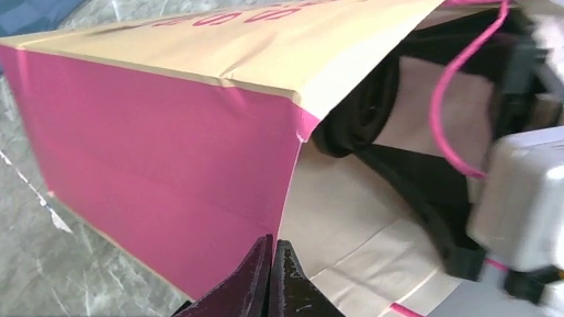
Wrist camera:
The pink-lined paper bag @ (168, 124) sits 16.6 cm from the camera.
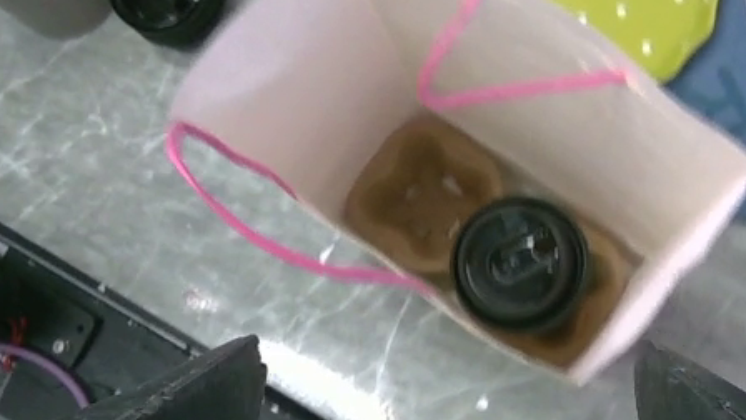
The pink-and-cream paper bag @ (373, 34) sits 34.7 cm from the camera.
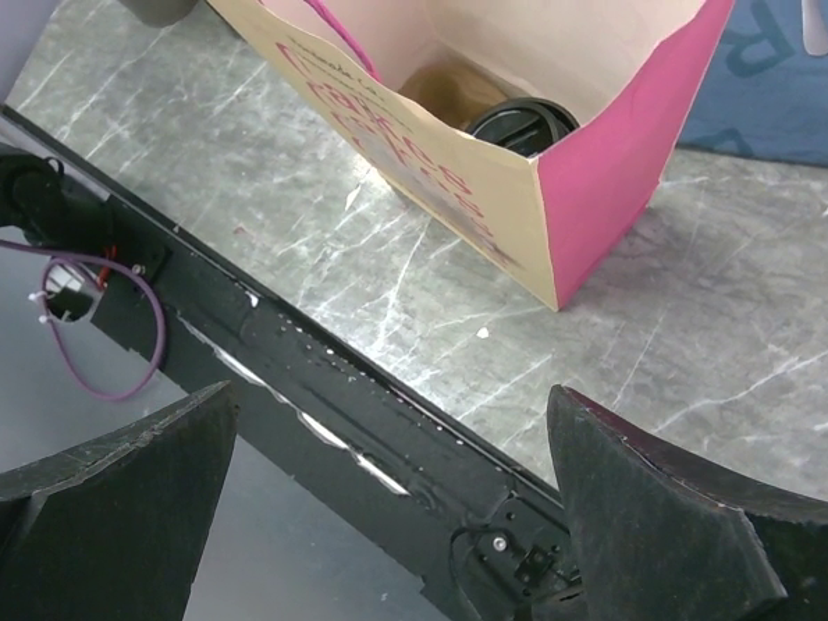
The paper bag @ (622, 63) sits 29.7 cm from the camera.
